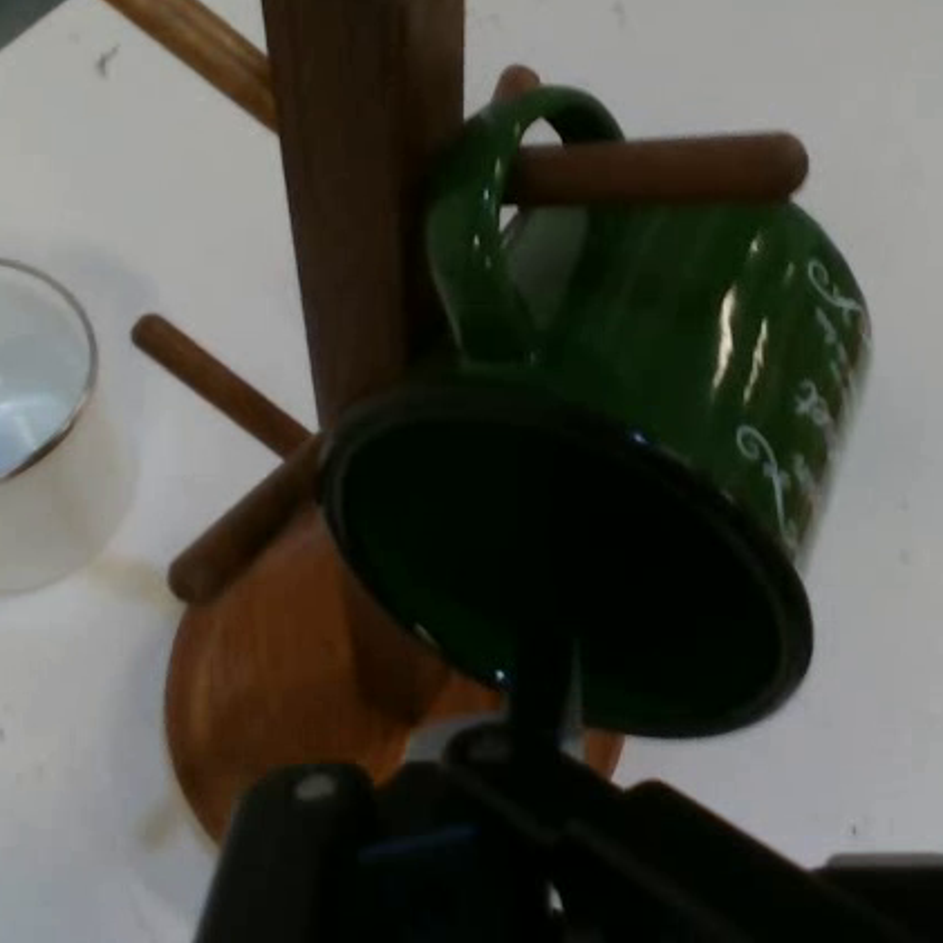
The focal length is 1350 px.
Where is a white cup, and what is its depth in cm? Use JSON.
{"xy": [21, 462], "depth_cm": 40.2}
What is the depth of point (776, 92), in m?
0.624
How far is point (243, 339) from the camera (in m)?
0.528
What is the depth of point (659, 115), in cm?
61.1
